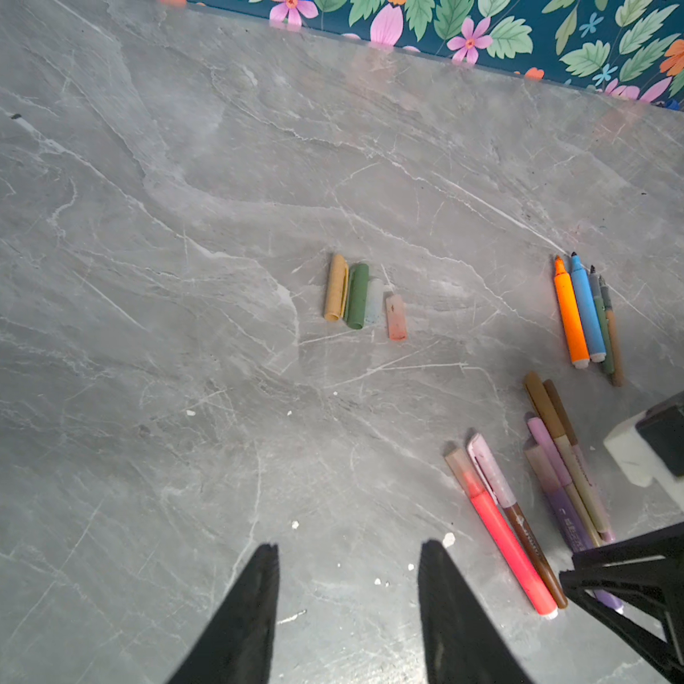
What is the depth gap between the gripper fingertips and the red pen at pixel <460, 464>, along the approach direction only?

17.5cm

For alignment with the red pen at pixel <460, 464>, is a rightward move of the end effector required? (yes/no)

yes

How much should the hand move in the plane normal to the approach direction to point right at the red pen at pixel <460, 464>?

right by 9.1cm, down by 13.2cm

